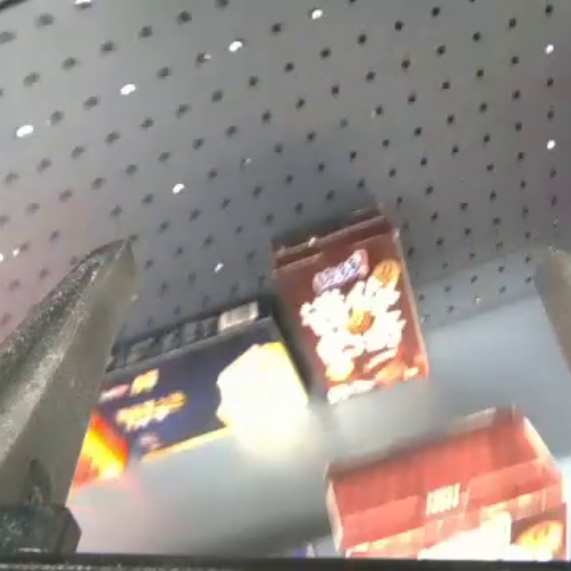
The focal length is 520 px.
How wide does the brown box at (341, 268) measure in meters? Just about 0.091 meters.
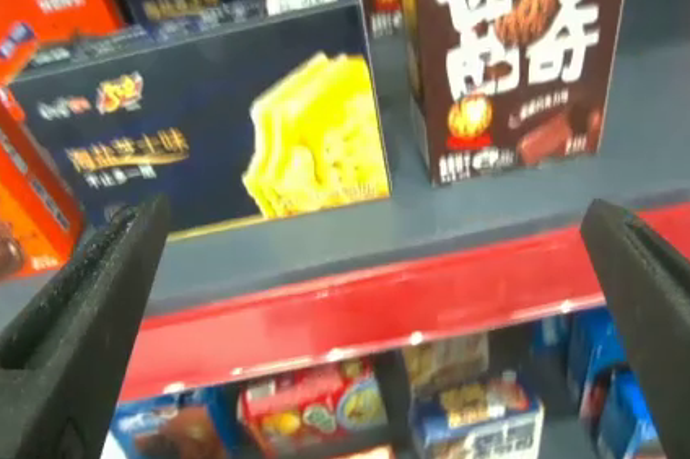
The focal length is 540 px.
How wide does the navy box at (212, 109) measure in meters? Just about 0.108 meters.
